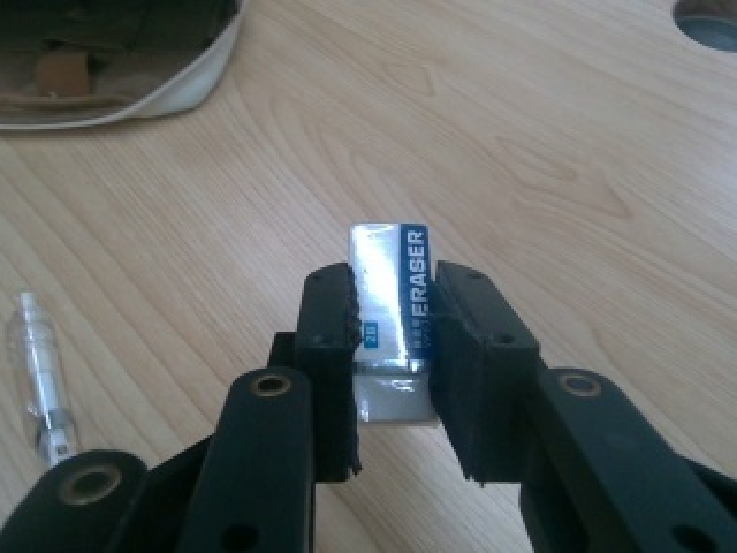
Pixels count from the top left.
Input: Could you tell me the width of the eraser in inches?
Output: 0.5 in
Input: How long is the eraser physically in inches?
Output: 1.4 in
